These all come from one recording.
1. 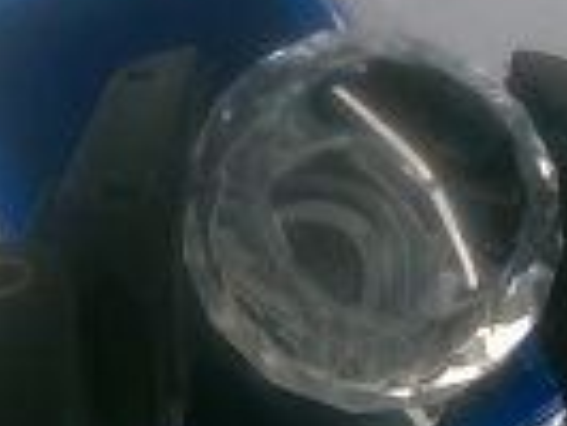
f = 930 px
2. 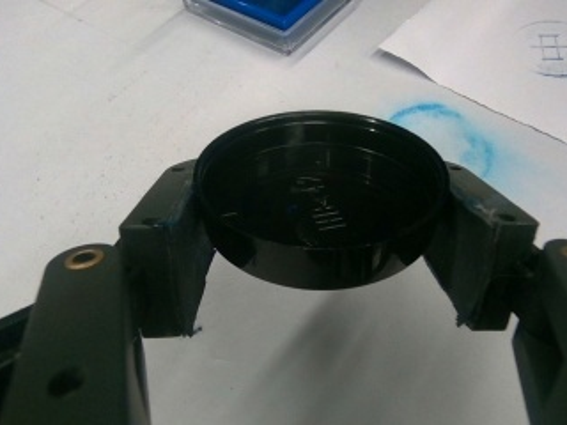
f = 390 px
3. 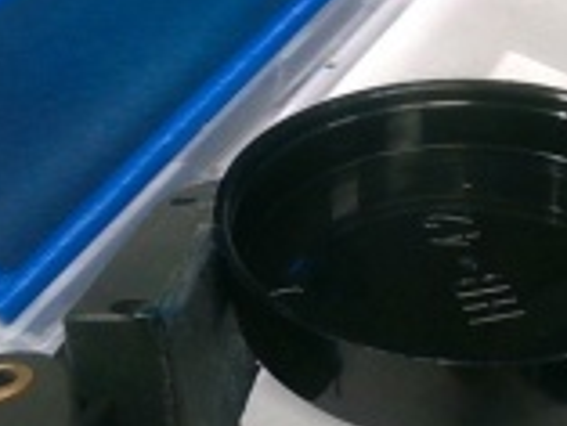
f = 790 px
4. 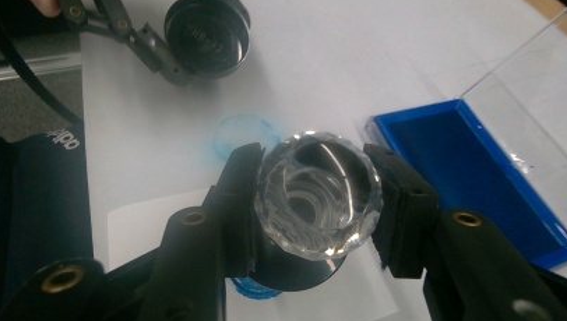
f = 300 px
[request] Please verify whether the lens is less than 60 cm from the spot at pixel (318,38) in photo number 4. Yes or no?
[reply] Yes.
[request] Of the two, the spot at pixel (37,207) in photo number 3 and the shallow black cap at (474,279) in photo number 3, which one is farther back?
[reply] spot at pixel (37,207) in photo number 3
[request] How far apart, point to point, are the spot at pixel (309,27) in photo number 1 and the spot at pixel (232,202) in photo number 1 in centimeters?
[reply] 11.4
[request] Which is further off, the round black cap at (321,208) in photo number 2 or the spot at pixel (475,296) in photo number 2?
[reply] round black cap at (321,208) in photo number 2
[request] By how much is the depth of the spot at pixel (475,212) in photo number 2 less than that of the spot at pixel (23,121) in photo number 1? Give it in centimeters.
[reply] 10.3
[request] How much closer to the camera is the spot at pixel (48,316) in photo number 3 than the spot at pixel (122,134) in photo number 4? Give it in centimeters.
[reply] 5.1
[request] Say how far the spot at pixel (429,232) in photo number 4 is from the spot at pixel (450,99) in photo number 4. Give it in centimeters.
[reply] 23.4
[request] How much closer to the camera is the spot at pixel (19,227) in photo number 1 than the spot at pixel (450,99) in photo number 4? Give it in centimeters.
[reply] 9.1
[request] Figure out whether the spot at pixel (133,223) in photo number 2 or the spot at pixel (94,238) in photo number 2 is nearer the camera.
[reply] spot at pixel (133,223) in photo number 2
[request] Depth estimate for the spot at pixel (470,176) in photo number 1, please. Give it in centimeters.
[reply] 8.8
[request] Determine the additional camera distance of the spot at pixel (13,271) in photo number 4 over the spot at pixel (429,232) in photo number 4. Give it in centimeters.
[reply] 11.9
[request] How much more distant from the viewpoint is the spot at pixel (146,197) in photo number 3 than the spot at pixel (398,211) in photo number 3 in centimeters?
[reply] 7.6
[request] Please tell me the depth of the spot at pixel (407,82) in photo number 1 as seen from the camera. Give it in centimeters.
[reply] 8.8
